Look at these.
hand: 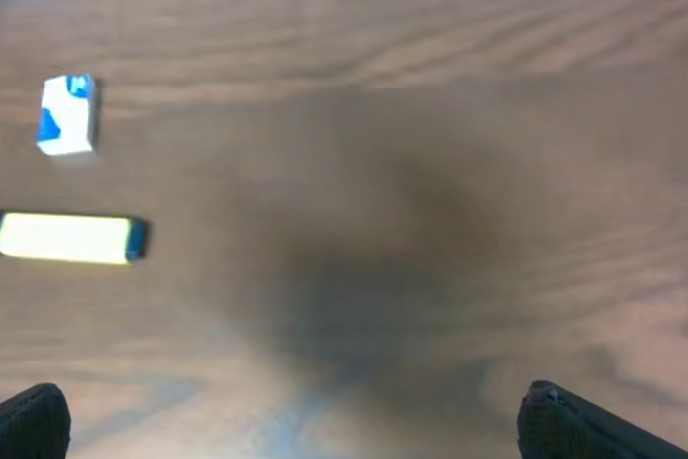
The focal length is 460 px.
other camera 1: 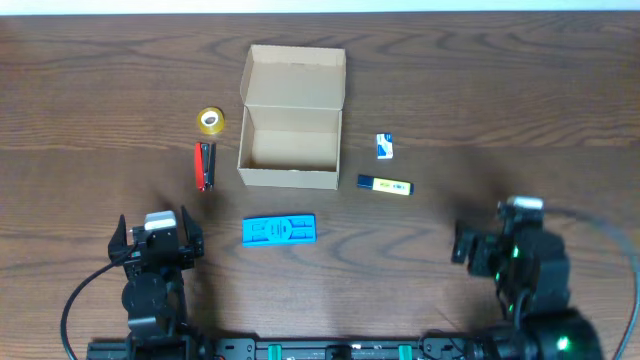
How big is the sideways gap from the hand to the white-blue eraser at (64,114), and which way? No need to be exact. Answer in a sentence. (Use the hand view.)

The horizontal offset in the image from the tool tip to the white-blue eraser at (64,114) is 0.15 meters to the left.

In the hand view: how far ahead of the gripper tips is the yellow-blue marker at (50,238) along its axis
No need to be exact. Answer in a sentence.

The forward distance from the fingertips along the gripper's axis to the yellow-blue marker at (50,238) is 0.18 meters.

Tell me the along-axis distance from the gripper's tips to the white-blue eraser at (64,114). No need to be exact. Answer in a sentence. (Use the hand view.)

The forward distance from the fingertips along the gripper's axis to the white-blue eraser at (64,114) is 0.24 meters.

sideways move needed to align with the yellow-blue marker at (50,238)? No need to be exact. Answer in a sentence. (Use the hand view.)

The side-to-side move that centers the gripper on the yellow-blue marker at (50,238) is 0.14 meters to the left.

